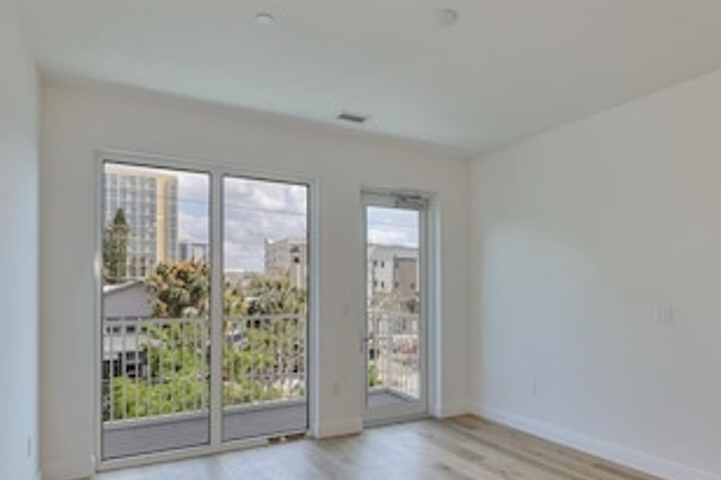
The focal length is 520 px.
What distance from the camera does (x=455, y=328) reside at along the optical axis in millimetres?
5135

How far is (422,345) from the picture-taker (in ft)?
17.0

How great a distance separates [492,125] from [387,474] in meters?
2.83

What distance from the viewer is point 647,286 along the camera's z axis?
137 inches

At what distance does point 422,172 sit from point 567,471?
2928 millimetres

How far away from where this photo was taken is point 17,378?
2.75m

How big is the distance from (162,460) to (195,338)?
2.97 feet

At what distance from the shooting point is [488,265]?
502 centimetres

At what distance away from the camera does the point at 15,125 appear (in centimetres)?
273

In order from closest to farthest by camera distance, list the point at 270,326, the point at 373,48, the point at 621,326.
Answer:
the point at 373,48 → the point at 621,326 → the point at 270,326

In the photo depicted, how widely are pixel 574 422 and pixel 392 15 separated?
328 centimetres

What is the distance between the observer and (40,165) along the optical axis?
145 inches

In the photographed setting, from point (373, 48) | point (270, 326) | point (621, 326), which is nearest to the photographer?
point (373, 48)

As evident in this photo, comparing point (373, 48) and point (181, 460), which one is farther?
point (181, 460)

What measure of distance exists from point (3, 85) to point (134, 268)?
1794 millimetres

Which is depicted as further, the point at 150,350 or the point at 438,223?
the point at 438,223

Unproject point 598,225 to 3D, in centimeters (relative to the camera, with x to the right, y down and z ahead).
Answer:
(187, -10, 388)

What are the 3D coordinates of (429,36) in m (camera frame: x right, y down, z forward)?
(0.40, -1.10, 2.84)

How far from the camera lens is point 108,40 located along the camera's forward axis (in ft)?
9.98

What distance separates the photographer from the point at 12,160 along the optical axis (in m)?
2.67

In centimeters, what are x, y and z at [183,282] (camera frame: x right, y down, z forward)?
(-133, 34, 414)

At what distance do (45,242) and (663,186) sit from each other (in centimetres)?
421

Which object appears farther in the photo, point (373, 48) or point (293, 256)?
point (293, 256)
